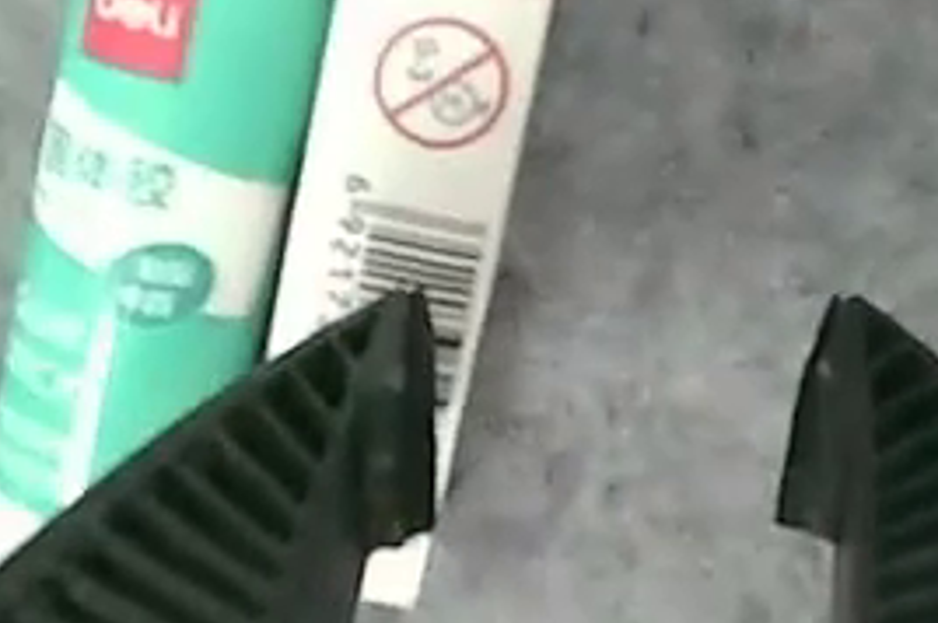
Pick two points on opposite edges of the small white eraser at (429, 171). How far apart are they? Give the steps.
True span ~ 1.7 cm
Edge pixels: (311, 147), (510, 188)
Span in the image = sqrt((510 - 311)**2 + (188 - 147)**2) = 203 px
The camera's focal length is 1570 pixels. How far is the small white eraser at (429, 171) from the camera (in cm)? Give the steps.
Depth = focal length * true span / span in the image = 1570 * 1.7 / 203 = 13.1 cm
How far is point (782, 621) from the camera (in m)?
0.149
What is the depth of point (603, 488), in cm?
14.7
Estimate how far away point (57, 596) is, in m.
0.094
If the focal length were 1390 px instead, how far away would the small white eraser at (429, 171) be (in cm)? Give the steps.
Depth = focal length * true span / span in the image = 1390 * 1.7 / 203 = 11.6 cm
